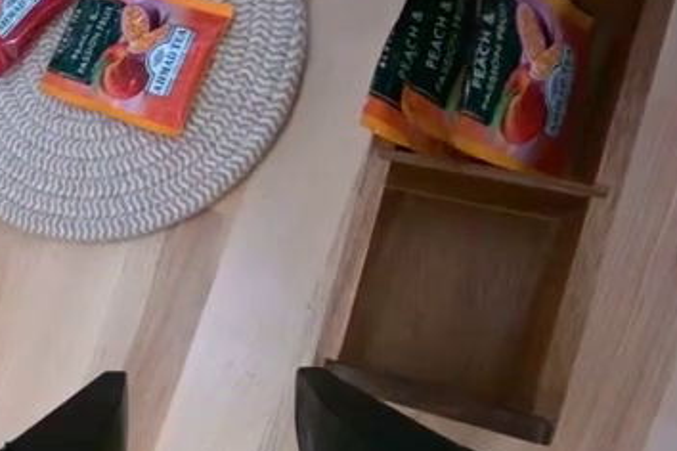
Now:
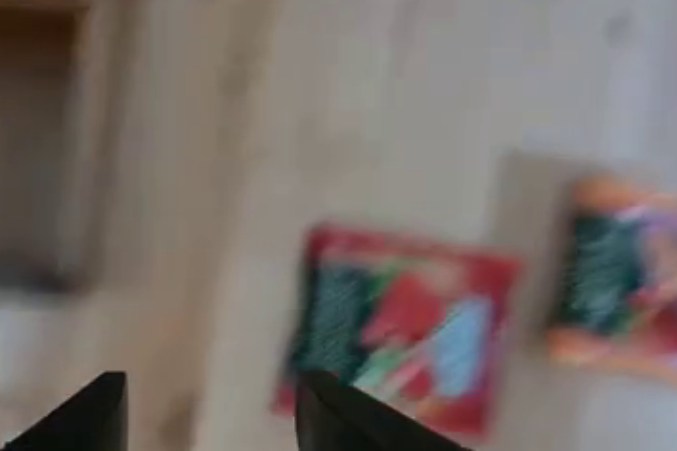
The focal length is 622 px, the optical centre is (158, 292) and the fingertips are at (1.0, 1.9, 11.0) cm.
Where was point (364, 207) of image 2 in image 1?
out of view
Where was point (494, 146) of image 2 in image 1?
out of view
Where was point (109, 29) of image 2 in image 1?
[605, 211]
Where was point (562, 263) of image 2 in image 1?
out of view
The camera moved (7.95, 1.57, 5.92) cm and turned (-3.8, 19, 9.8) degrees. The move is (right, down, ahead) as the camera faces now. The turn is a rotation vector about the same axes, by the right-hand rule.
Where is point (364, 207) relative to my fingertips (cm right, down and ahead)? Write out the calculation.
Same point in image 1: out of view, so can't triangulate
Estimated depth ≈ 21.6 cm
Right of the camera = (x - centre x) * depth / focal length = (364 - 158) * 21.6 / 622 = 7.2 cm
Down from the camera = (y - centre y) * depth / focal length = (207 - 292) * 21.6 / 622 = -3.0 cm
Offset = (right, down, depth) - fingertips = (7.2, -3.0, 21.6) - (1.0, 1.9, 11.0) = (6.2, -4.9, 10.6) cm
Would the fingertips close on that exact spot? no
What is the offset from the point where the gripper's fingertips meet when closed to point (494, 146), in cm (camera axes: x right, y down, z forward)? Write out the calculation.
Same point in image 1: out of view, so can't triangulate
Estimated depth ≈ 21.6 cm
Right of the camera ≈ 11.8 cm
Down from the camera ≈ -5.2 cm
Offset = (right, down, depth) - fingertips = (11.8, -5.2, 21.6) - (1.0, 1.9, 11.0) = (10.8, -7.1, 10.6) cm
Would the fingertips close on that exact spot? no
